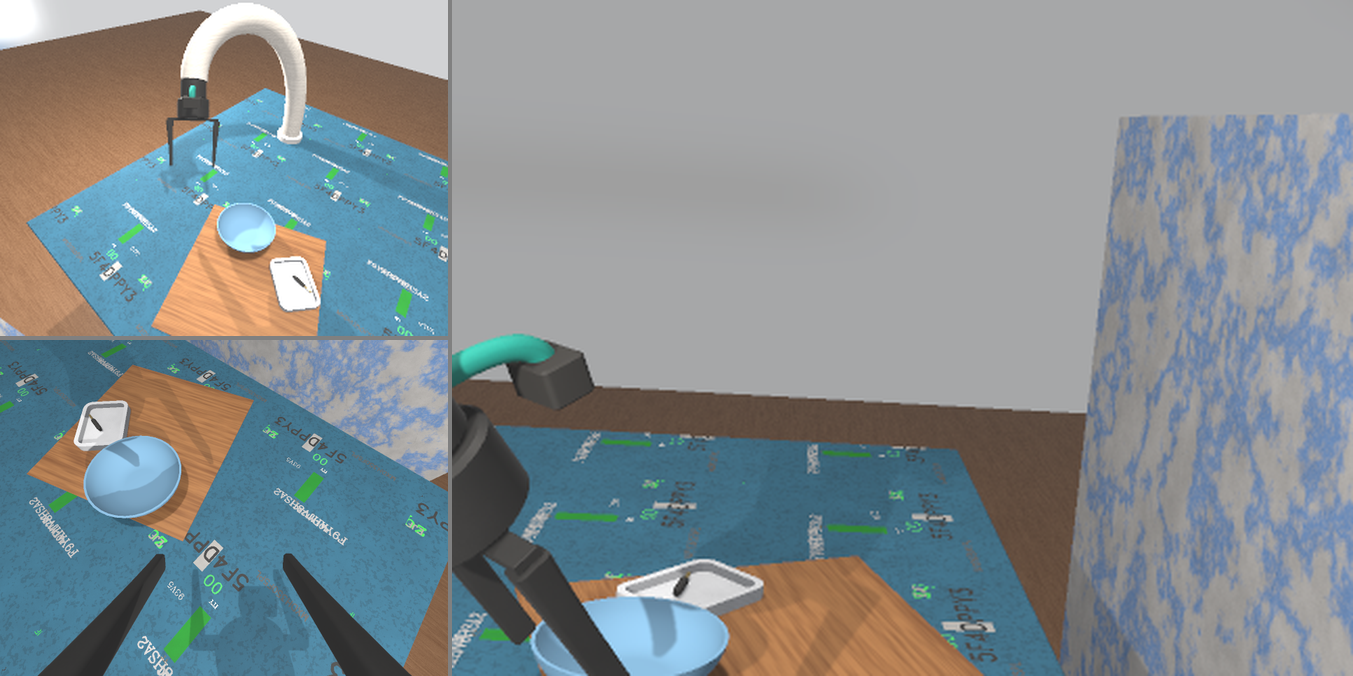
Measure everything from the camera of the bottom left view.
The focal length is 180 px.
Prompt: Between the bowl at x=132, y=476 and the tray at x=108, y=422, what's closest to the camera?
A: the bowl B: the tray
Response: A

Prompt: How far apart, point to point, are the bowl at x=132, y=476 and the surface at x=125, y=520?
A: 4 cm B: 2 cm C: 1 cm D: 7 cm
Response: D

Prompt: Say the depth of the surface at x=125, y=520.
A: 27 cm B: 17 cm C: 10 cm
Response: A

Prompt: How far from the camera would you say the surface at x=320, y=475 is?
A: 31 cm B: 3 cm C: 6 cm D: 14 cm
Response: A

Prompt: Camera-to-surface at x=97, y=374 range?
A: 23 cm B: 70 cm C: 40 cm
Response: C

Prompt: Need depth of the surface at x=252, y=530 from the camera.
A: 27 cm B: 14 cm
Response: A

Prompt: How far does the surface at x=159, y=394 lie from the point of view of this shot?
A: 59 cm B: 24 cm C: 15 cm D: 38 cm
Response: D

Prompt: Work out whether the surface at x=429, y=658 or the surface at x=26, y=345 is the more distant one.
A: the surface at x=26, y=345 B: the surface at x=429, y=658
Response: B

